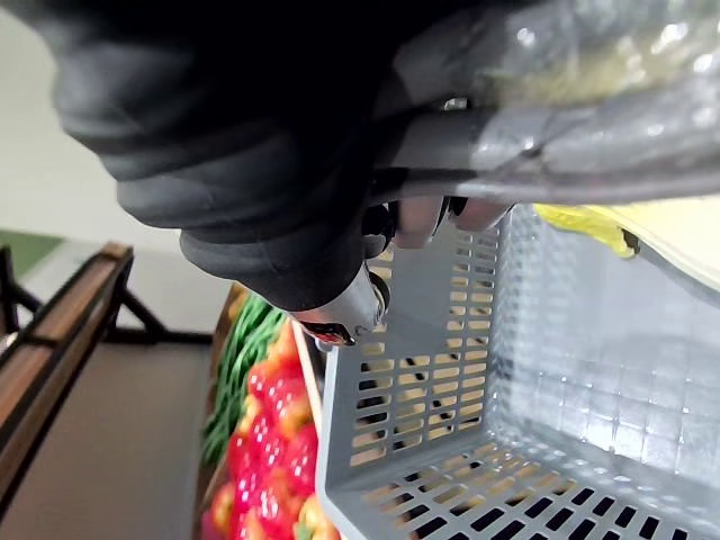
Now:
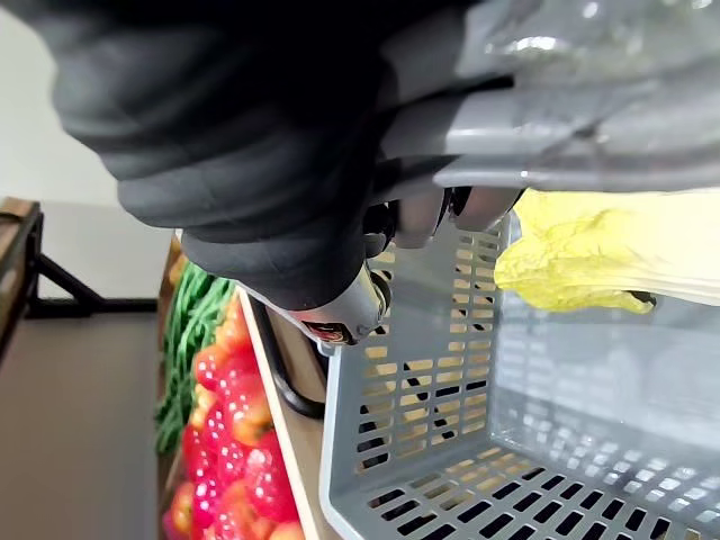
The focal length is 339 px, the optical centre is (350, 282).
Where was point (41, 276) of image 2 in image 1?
[122, 306]
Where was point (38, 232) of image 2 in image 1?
[128, 271]
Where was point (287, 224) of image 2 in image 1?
on the gripper
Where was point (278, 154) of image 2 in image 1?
on the gripper
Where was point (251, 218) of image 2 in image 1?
on the gripper
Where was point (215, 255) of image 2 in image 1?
on the gripper
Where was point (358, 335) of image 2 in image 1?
on the gripper
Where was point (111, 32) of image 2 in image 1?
on the gripper
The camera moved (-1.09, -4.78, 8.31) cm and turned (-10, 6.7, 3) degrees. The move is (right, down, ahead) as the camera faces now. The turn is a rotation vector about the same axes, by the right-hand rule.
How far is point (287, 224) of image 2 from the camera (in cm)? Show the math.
In image 1: it moves with the camera, so can't triangulate
Depth by eye ~ 6.7 cm
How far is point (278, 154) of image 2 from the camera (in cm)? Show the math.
In image 1: it moves with the camera, so can't triangulate
Depth by eye ~ 5.3 cm
